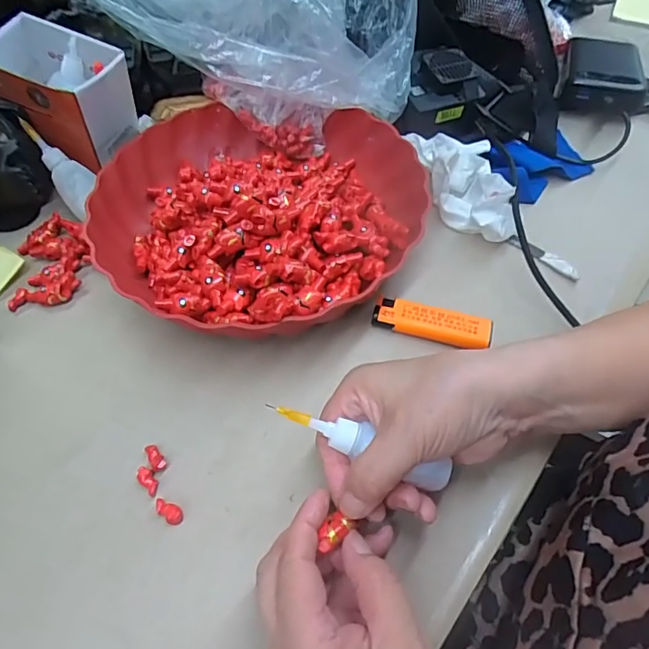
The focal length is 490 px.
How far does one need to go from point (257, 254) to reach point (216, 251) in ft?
0.09

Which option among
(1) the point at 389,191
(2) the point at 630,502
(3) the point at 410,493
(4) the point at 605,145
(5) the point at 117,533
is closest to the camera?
(2) the point at 630,502

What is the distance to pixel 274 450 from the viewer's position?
29.6 cm

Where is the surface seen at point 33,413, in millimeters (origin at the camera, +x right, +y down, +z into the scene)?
(-186, 57, 315)

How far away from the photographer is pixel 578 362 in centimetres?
25.9

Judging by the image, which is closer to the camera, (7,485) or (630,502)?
(630,502)

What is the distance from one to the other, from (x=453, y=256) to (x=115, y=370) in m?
0.26

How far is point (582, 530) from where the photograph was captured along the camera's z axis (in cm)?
21.1

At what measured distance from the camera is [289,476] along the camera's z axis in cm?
28.9

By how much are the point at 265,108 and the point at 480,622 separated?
43.6 centimetres

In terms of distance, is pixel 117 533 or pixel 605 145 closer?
pixel 117 533

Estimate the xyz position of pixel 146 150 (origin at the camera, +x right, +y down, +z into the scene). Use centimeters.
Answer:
(-15.0, -14.7, 41.8)

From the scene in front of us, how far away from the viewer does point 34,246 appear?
0.40 m

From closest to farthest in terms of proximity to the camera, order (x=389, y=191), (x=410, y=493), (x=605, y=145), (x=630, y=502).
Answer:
(x=630, y=502) < (x=410, y=493) < (x=389, y=191) < (x=605, y=145)

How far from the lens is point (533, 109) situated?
0.48m

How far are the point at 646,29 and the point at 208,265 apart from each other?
68.8cm

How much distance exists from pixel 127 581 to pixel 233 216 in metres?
0.23

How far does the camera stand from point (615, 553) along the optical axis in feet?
0.64

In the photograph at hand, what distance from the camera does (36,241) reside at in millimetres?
396

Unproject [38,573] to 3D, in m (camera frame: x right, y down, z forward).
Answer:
(-0.151, 0.132, 0.261)

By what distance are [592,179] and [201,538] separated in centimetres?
44.1

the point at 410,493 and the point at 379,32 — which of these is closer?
the point at 410,493

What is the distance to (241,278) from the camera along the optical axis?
1.054ft
